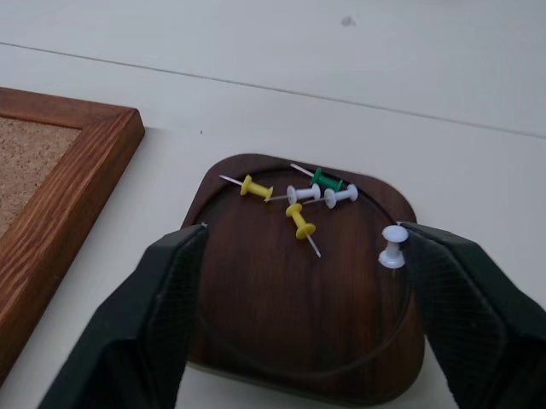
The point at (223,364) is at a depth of 11.0 cm.
